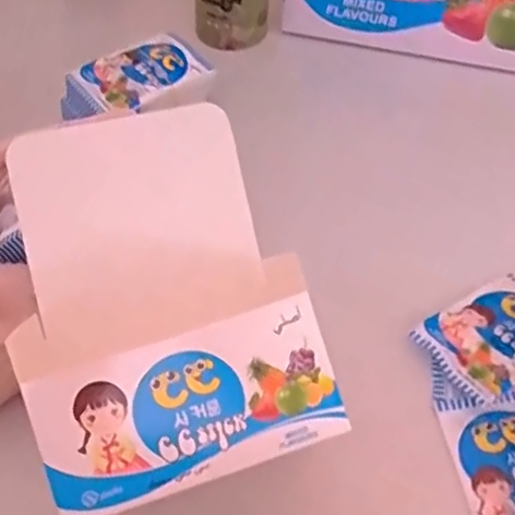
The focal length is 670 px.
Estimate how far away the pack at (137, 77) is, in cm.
53.3
